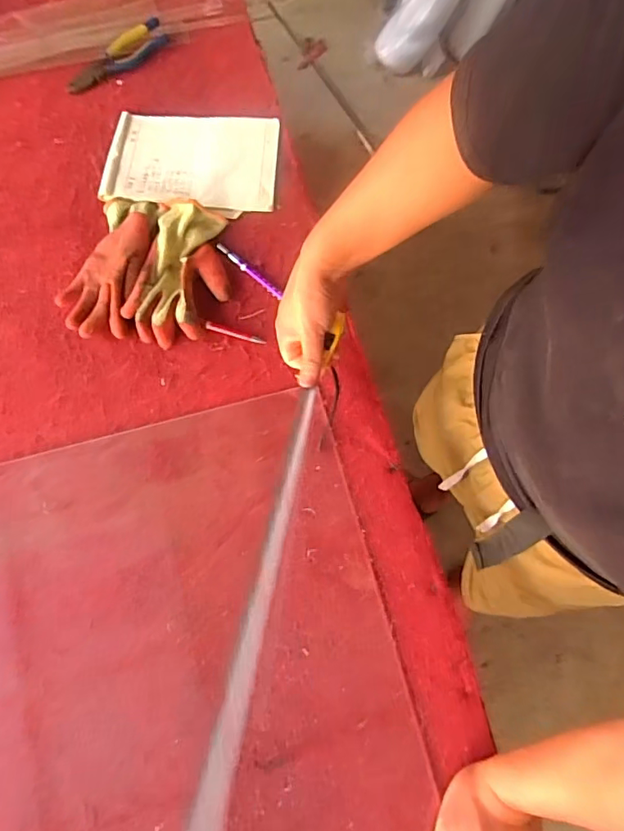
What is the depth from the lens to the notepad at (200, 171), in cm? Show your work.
Edges: (105, 162), (276, 169)
Real span parallel to the image plane ~ 26.9 cm
Apparent span = sqrt((276 - 105)**2 + (169 - 162)**2) = 171 px
Focal length ~ 510 px
Distance from the camera = focal length * real span / apparent span = 510 * 26.9 / 171 = 80.2 cm
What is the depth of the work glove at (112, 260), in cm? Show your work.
Edges: (124, 199), (86, 337)
Real span parallel to the image plane ~ 20.6 cm
Apparent span = sqrt((124 - 86)**2 + (337 - 199)**2) = 143 px
Distance from the camera = focal length * real span / apparent span = 510 * 20.6 / 143 = 73.5 cm
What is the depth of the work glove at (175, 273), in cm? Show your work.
Edges: (214, 213), (160, 347)
Real span parallel to the image plane ~ 20.9 cm
Apparent span = sqrt((214 - 160)**2 + (347 - 213)**2) = 144 px
Distance from the camera = focal length * real span / apparent span = 510 * 20.9 / 144 = 74.0 cm
